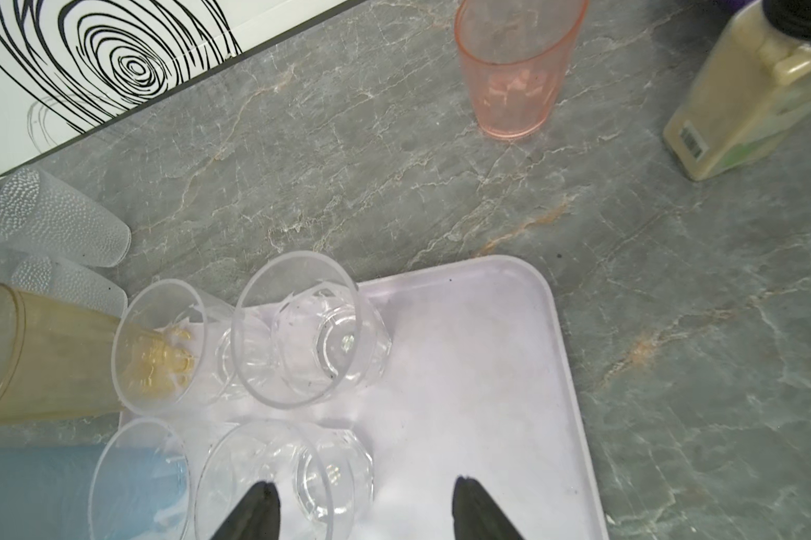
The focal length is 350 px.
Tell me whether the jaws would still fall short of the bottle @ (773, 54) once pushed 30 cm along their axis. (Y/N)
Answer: N
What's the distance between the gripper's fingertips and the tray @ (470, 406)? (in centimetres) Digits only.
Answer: 16.1
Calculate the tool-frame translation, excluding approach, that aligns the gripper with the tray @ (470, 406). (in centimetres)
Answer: right: 7.5, down: 8.1
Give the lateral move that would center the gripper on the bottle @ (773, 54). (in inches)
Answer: right: 7.1
